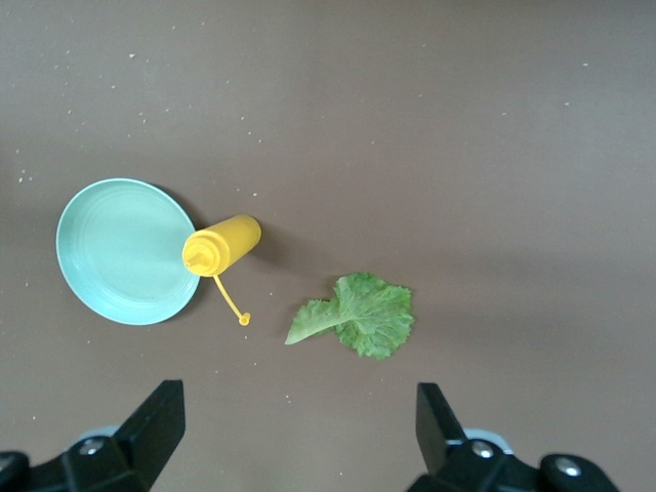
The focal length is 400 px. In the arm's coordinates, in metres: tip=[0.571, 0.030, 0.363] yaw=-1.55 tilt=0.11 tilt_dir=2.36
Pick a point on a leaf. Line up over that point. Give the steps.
Leaf: at (359, 317)
Going straight down, the gripper lands at: (340, 240)
Gap right in the picture ≈ 0.024 m
Gap up in the picture ≈ -0.098 m
Picture right, in the arm's axes = (cos(yaw), sin(yaw)) = (cos(-1.55), sin(-1.55)) = (0.021, -1.000)
Picture up, in the arm's axes = (-sin(yaw), cos(yaw)) = (1.000, 0.021)
Move = gap right * picture right + gap up * picture up = 0.024 * (0.021, -1.000) + (-0.098) * (1.000, 0.021) = (-0.097, -0.026) m
Target = tip + move = (0.571, 0.030) + (-0.097, -0.026) = (0.474, 0.004) m
Distance to move = sqrt((-0.097)^2 + (-0.026)^2) = 0.100 m
Lined up before moving (within 0.02 m)? 0.100 >= 0.02, so no
